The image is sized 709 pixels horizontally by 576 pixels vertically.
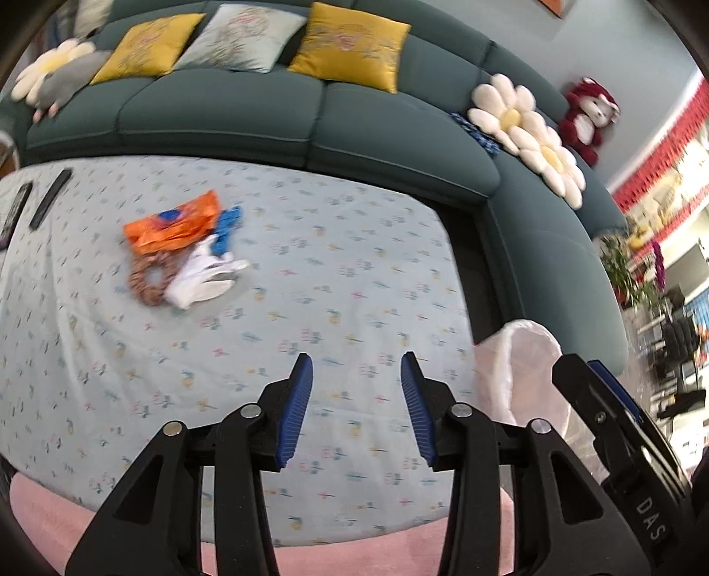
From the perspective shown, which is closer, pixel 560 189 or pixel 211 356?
pixel 211 356

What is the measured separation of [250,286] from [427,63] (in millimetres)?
1299

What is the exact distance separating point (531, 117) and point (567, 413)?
1419 millimetres

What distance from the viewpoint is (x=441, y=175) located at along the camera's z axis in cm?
84.1

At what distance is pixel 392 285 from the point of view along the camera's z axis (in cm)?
39.3

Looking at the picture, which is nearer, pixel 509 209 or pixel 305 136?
pixel 305 136

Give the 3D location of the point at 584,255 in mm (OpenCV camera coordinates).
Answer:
(905, -125, 789)

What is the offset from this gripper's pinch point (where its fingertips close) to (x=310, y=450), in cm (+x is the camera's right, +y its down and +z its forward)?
(-4.8, 14.0, 12.1)

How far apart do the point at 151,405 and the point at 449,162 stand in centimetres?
98.5

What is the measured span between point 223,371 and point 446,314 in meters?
0.317

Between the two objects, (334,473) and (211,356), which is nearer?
(334,473)

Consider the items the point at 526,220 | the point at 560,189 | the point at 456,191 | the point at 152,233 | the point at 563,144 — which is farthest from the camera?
the point at 563,144

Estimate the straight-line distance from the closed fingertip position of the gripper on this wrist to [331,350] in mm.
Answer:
193

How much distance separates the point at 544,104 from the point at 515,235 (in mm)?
1142

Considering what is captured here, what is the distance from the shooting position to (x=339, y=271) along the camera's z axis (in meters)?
0.376

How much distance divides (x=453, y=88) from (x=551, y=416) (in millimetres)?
1369

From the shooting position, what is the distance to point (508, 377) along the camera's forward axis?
0.319 metres

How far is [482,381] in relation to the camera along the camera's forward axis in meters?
0.353

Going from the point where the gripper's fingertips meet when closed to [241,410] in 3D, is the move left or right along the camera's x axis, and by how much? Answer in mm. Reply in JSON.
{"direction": "left", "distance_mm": 37}

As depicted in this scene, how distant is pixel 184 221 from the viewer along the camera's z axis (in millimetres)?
313

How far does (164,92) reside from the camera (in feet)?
1.825

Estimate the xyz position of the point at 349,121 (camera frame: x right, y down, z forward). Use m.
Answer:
(-0.019, -0.510, 0.726)

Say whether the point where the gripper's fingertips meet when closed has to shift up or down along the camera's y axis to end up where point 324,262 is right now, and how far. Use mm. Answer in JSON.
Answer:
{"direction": "up", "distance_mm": 70}

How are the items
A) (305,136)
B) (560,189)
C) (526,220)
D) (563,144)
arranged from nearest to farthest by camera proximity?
(305,136), (526,220), (560,189), (563,144)

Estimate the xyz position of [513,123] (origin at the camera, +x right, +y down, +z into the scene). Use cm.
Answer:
(82.7, -85.8, 105.7)

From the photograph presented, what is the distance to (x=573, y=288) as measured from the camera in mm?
654

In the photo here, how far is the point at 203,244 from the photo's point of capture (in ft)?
0.971
